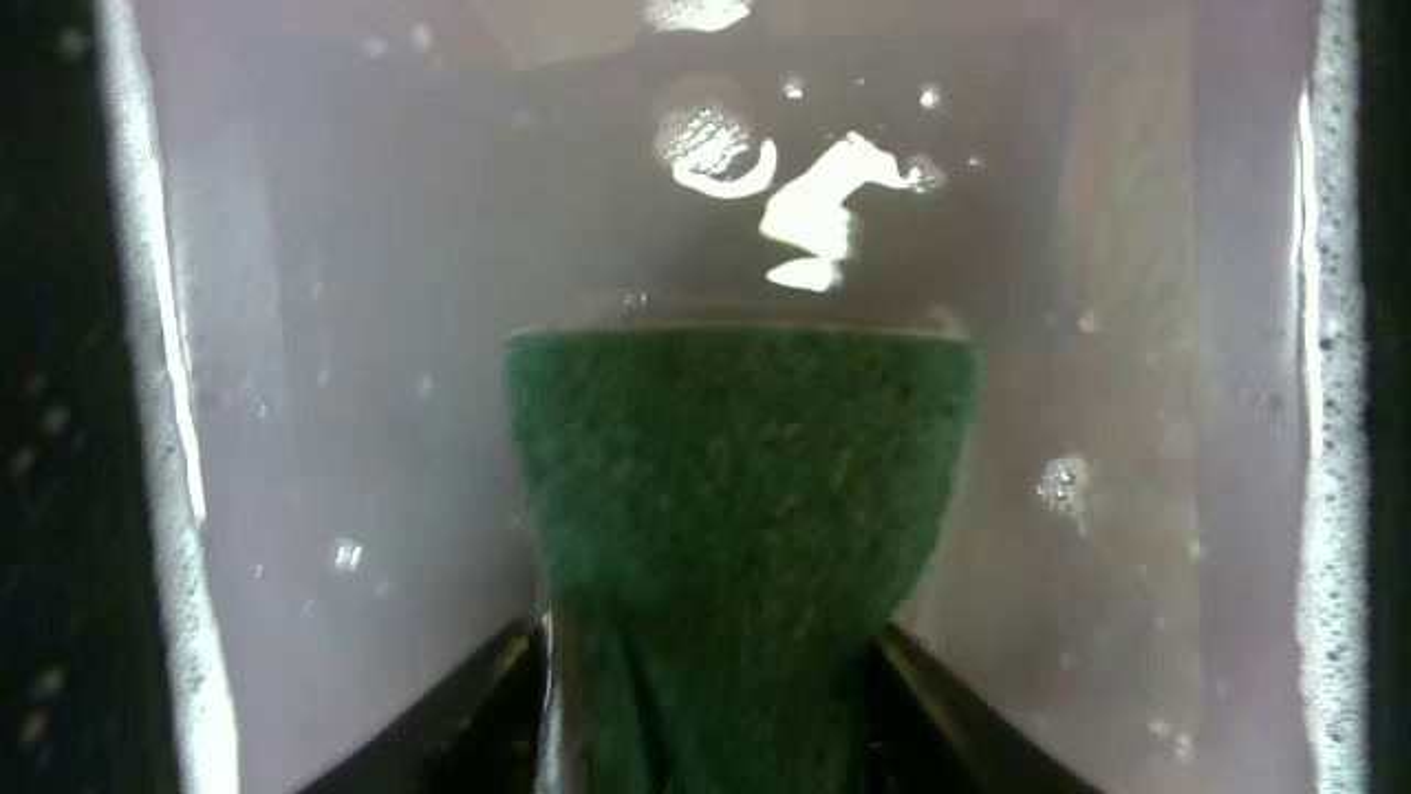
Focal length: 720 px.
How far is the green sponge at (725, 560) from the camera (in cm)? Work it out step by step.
Real size: about 4.6 cm
Endpoints: (543, 560), (924, 560)
Apparent size = 924 - 543 = 381 px
Depth = focal length * real size / apparent size = 720 * 4.6 / 381 = 8.7 cm
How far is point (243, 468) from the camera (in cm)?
10.6
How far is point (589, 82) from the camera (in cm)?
10.1
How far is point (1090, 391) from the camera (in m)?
0.101
